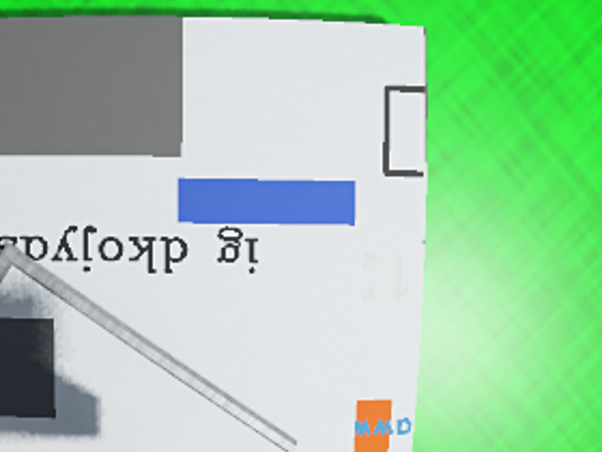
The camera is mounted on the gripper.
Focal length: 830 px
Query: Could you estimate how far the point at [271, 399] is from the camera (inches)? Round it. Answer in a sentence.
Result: The depth of the point at [271, 399] is 7in.
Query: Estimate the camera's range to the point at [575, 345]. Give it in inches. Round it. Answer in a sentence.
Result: The point at [575, 345] appears at a camera distance of 9in.
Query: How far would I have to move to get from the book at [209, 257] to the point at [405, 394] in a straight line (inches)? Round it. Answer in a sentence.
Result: The book at [209, 257] and the point at [405, 394] sit about 2in from each other.
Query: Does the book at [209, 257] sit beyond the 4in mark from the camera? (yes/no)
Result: Yes.
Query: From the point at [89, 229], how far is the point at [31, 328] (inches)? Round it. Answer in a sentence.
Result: The vector from the point at [89, 229] to the point at [31, 328] has a length of 1in.
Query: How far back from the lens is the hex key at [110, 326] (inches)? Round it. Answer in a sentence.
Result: The hex key at [110, 326] lies at roughly 7in from the camera.
